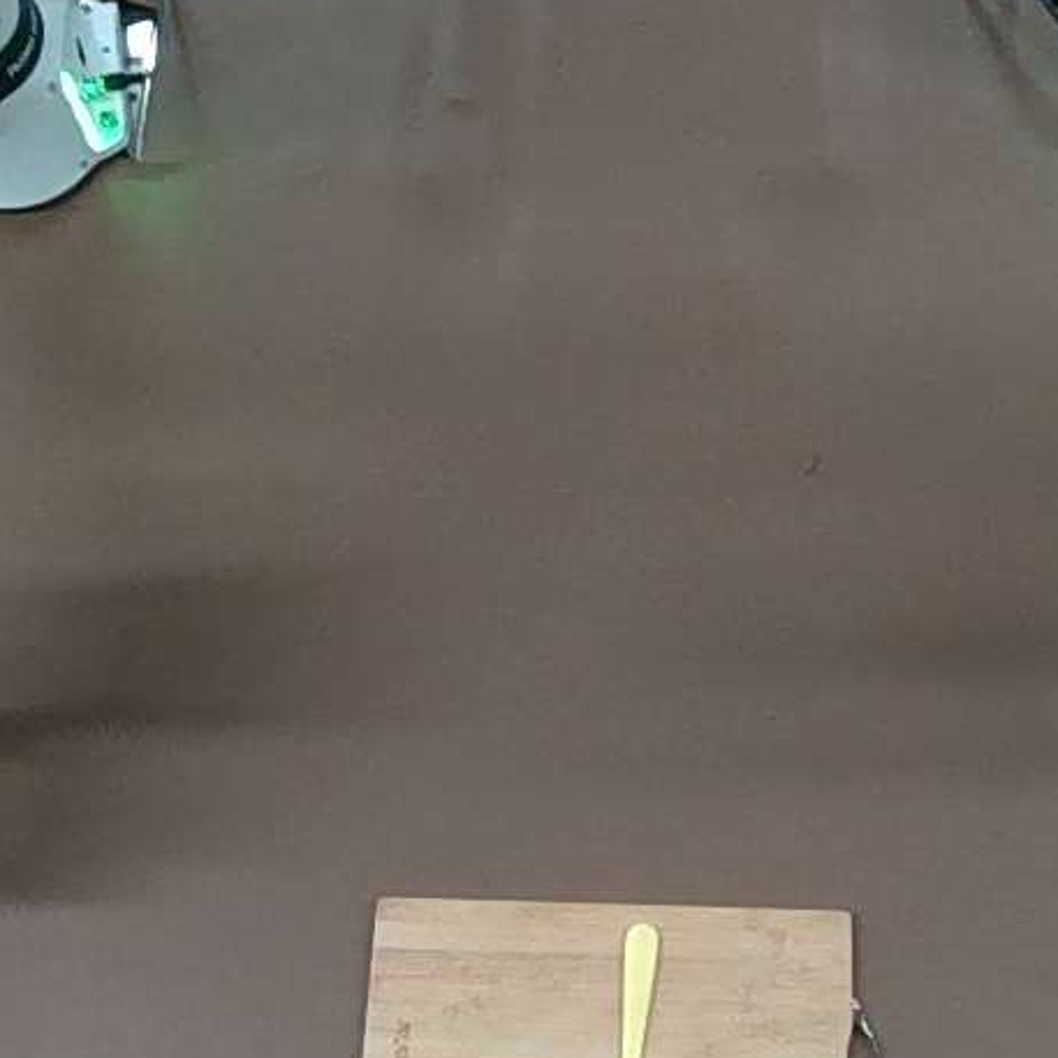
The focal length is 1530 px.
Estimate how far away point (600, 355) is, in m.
1.233
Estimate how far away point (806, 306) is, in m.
1.253
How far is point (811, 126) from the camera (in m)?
1.302
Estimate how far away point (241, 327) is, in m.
1.247
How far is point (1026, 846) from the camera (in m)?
1.081
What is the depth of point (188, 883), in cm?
109.0
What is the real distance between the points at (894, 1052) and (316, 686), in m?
0.492
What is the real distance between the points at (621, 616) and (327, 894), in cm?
29.7
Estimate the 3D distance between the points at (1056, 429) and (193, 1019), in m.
0.783
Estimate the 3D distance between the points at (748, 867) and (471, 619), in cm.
28.0
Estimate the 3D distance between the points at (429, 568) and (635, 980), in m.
0.357
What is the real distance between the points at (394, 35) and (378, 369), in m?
0.341
